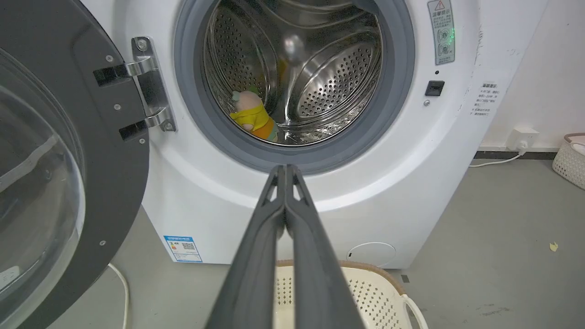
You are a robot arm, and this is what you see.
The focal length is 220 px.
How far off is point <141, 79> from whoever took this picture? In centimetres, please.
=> 32.3 cm
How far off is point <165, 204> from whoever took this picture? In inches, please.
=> 17.9 in
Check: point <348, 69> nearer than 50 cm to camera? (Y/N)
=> N
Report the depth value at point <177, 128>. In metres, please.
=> 0.376 m
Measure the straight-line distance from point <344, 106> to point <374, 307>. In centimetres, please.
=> 53.7 cm
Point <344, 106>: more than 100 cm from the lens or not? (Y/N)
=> N
